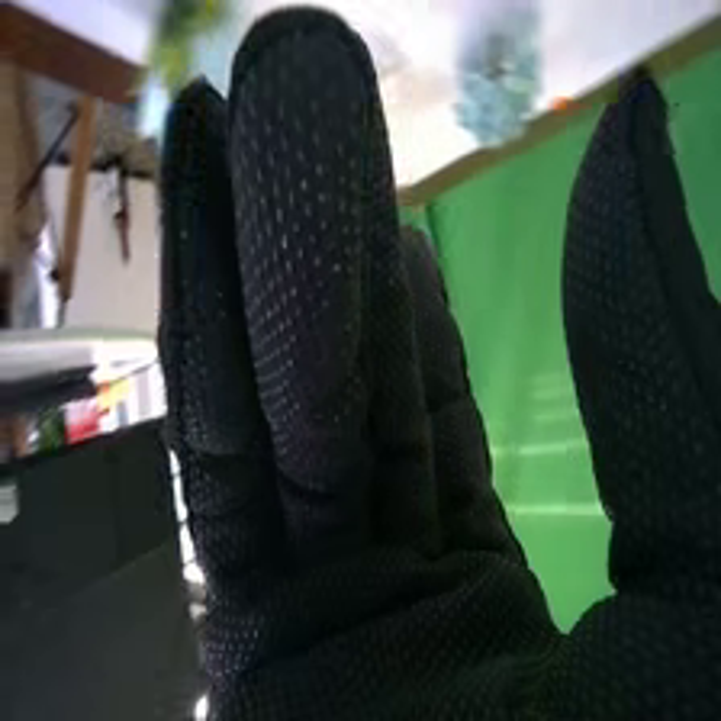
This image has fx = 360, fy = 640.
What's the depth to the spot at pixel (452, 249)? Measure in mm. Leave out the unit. 1249
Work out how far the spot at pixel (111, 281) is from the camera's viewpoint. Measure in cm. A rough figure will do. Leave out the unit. 195
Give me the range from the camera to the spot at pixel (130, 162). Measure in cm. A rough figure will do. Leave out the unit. 202
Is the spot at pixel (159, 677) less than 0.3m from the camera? No
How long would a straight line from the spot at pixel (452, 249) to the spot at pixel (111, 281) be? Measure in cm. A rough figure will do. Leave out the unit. 182
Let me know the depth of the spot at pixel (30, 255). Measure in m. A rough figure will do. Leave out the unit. 0.70
